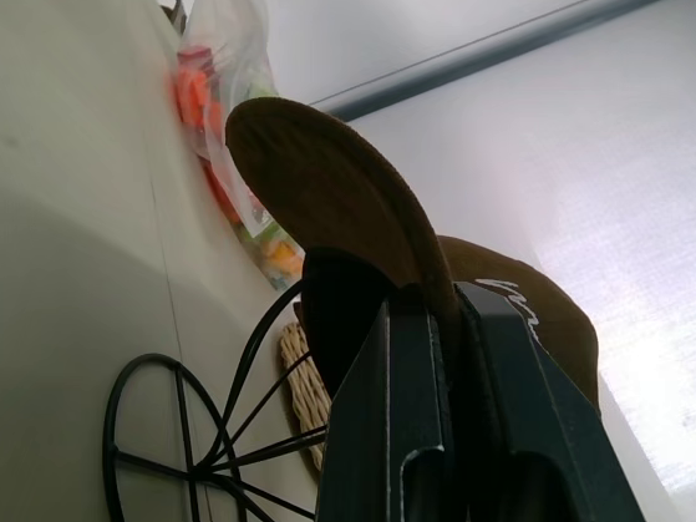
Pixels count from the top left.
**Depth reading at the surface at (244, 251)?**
48.1 cm.

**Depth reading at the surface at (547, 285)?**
16.6 cm.

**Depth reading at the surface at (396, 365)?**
6.7 cm.

